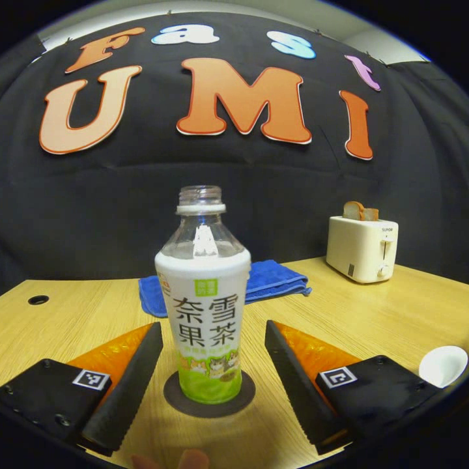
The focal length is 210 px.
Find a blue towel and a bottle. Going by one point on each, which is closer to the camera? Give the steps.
Blue towel: at (276, 281), depth ≈ 41.7 cm
Bottle: at (203, 259), depth ≈ 10.6 cm
Compare the depths: 10.6 < 41.7
Answer: bottle
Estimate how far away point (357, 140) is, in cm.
53.2
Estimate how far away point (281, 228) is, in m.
0.570
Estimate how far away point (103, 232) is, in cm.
48.4
